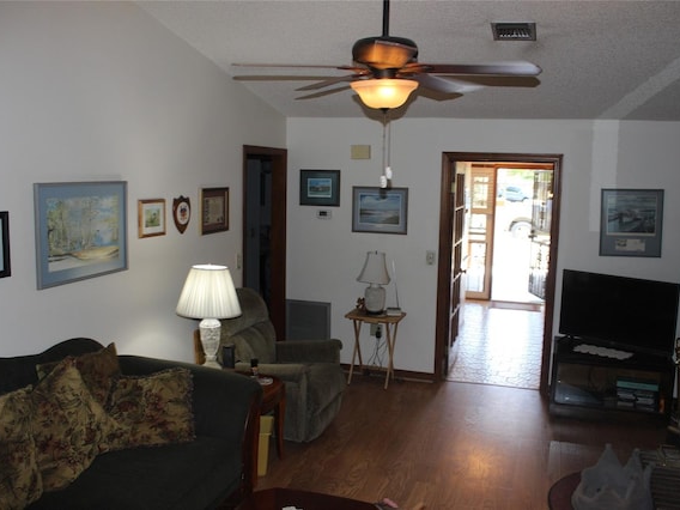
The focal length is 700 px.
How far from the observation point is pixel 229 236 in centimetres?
524

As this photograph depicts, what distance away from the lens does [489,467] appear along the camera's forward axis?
4.40 metres

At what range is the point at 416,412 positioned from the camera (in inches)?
212

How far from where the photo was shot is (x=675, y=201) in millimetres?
5433

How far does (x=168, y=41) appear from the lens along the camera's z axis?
13.9 feet

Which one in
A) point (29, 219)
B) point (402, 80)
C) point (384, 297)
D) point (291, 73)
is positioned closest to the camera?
point (402, 80)

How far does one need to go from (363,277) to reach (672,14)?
3.18 metres

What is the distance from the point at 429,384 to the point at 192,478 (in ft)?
10.7

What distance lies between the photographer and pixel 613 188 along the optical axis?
556 cm

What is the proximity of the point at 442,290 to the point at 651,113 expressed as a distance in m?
2.18

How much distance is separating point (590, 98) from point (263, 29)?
7.97ft

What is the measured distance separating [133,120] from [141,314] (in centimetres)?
113

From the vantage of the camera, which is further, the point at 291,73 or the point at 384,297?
the point at 384,297

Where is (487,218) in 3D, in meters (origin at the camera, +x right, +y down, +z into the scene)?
(2.07, -0.51, 9.74)

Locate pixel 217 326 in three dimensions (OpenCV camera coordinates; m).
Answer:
(-0.74, 0.43, 4.23)

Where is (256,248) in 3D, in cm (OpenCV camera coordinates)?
(-83, -7, 700)

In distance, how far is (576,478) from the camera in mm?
3676

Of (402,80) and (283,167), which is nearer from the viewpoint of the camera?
(402,80)

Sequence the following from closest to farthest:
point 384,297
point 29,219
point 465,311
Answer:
1. point 29,219
2. point 384,297
3. point 465,311

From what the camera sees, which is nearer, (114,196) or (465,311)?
(114,196)

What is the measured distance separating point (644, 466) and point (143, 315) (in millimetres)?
3178

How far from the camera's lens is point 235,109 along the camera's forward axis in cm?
518

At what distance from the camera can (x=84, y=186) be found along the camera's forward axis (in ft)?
11.8
